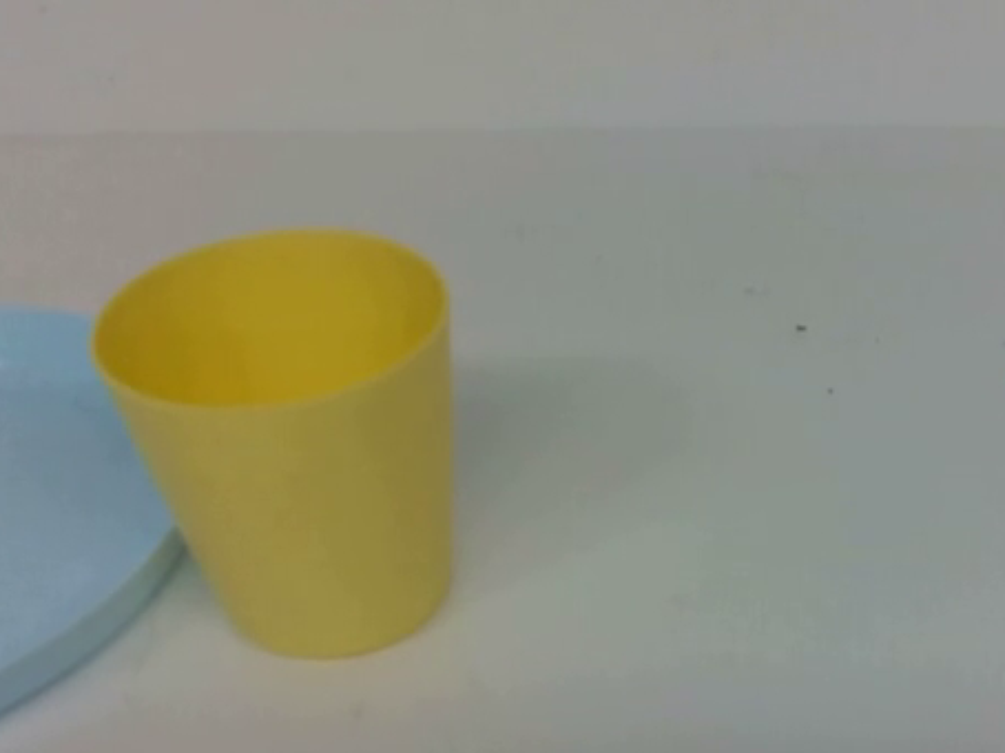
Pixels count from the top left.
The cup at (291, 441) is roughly 65 mm across.
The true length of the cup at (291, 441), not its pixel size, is 102 mm.
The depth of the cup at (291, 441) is 270 mm.
